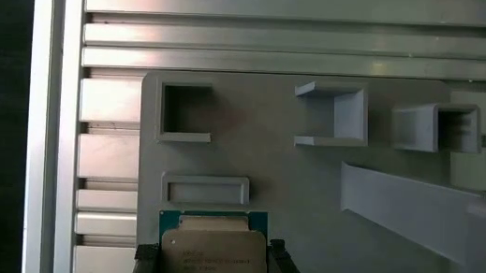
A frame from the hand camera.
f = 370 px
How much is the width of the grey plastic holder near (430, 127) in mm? 29
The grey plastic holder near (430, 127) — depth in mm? 221
